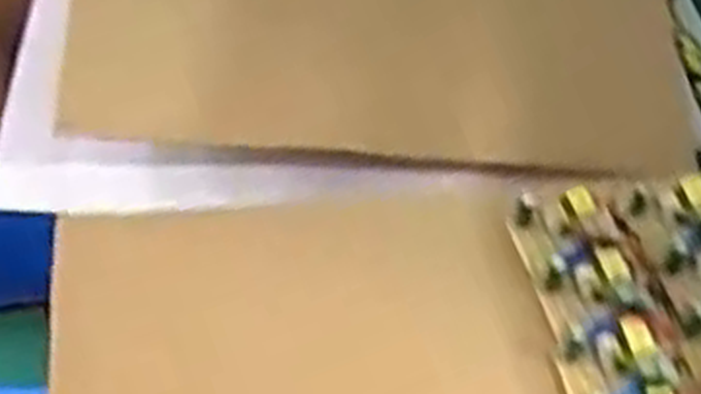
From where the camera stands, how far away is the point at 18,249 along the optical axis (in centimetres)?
147.7

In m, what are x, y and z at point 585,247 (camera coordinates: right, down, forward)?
(0.098, 0.021, 0.510)

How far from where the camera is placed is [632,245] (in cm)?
51.8

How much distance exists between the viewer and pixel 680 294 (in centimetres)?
51.1

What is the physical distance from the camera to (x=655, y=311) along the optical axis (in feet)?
1.594

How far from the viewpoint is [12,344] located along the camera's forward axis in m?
1.612

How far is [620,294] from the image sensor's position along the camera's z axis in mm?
492

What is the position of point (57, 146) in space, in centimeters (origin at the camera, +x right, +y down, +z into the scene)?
(-16.7, -2.9, 70.9)

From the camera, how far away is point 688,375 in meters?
0.474

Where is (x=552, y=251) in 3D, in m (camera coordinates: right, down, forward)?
(0.084, 0.023, 0.508)

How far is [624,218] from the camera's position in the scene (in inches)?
20.80

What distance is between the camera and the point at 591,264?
1.653ft
